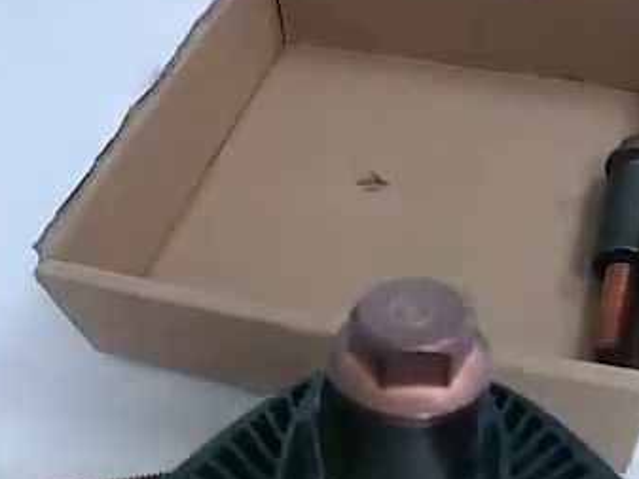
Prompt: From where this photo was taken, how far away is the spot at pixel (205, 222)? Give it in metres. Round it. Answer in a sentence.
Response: By my estimate, the spot at pixel (205, 222) is 0.30 m from the camera.

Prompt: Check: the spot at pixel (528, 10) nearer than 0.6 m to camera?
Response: yes

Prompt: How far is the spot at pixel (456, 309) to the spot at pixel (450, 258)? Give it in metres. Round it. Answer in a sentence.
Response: The spot at pixel (456, 309) and the spot at pixel (450, 258) are 0.15 m apart.

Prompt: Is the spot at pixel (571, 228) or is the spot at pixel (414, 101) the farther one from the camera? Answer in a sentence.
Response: Between the spot at pixel (571, 228) and the spot at pixel (414, 101), the greater distance from the camera belongs to the spot at pixel (414, 101).

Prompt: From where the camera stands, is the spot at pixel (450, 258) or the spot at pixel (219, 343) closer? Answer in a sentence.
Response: Between the spot at pixel (450, 258) and the spot at pixel (219, 343), the one more in the foreground is the spot at pixel (219, 343).

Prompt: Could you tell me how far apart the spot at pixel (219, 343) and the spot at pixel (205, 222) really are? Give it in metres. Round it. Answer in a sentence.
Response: distance from the spot at pixel (219, 343) to the spot at pixel (205, 222) is roughly 0.08 m

